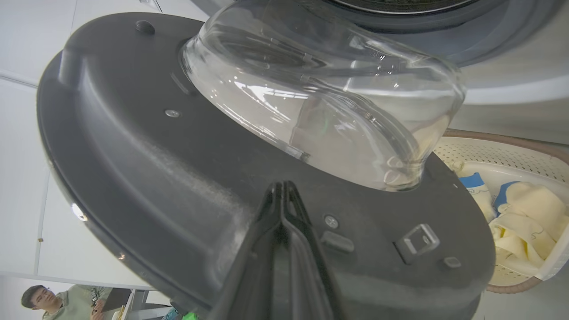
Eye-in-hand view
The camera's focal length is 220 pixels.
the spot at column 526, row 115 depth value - 30 centimetres.
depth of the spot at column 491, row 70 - 27 centimetres.
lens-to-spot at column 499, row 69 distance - 26 centimetres.
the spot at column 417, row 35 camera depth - 31 centimetres.
